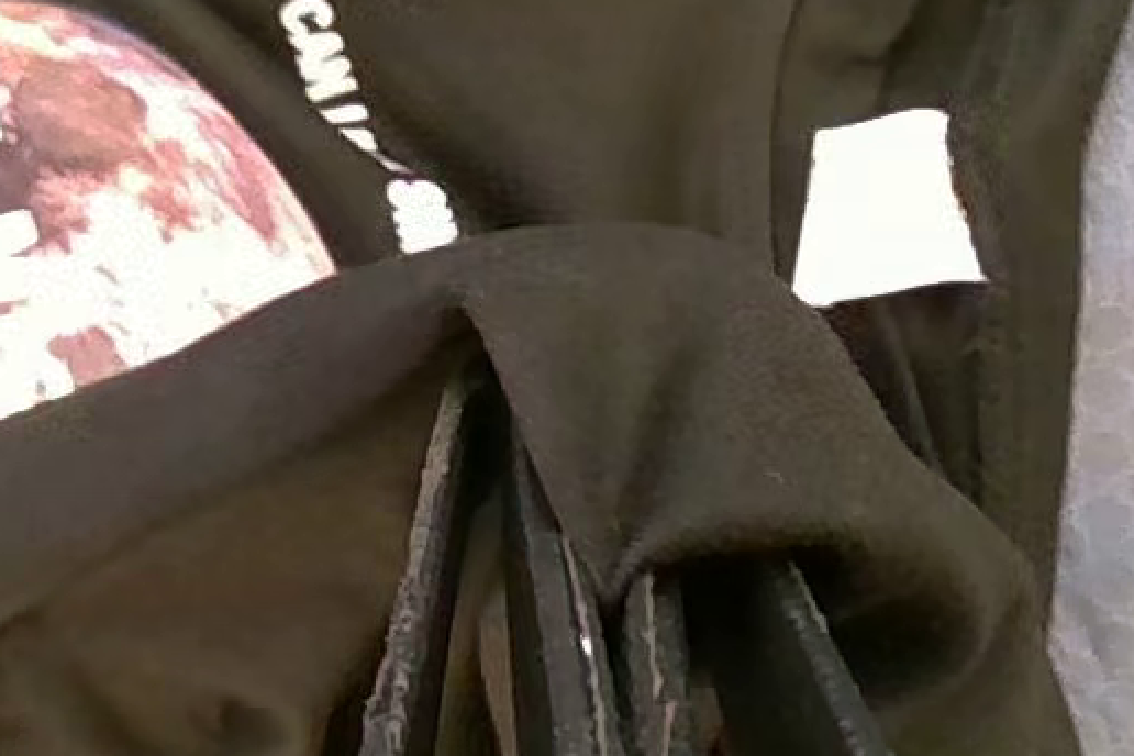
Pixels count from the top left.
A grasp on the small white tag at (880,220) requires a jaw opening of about 2.2 centimeters.
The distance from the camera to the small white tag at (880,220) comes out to 20.3 centimeters.
